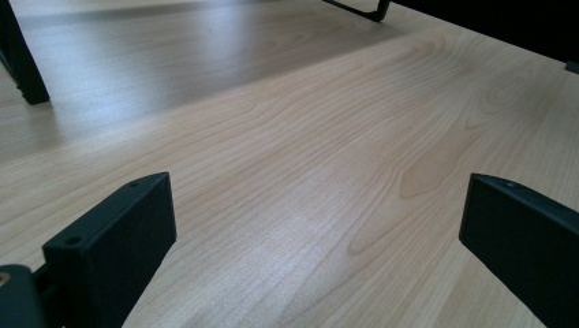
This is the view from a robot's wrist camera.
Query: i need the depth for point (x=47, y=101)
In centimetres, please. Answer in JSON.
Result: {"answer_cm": 24.9}
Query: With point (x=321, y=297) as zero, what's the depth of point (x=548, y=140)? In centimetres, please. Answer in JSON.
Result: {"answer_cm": 16.5}
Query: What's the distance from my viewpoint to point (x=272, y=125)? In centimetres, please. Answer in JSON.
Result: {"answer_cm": 27.3}
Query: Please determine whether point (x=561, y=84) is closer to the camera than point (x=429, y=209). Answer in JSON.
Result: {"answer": false}
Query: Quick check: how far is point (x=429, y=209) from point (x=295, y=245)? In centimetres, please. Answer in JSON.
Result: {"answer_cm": 10.9}
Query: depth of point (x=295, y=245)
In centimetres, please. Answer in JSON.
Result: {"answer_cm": 18.3}
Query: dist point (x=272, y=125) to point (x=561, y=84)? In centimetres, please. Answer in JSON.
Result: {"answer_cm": 49.1}
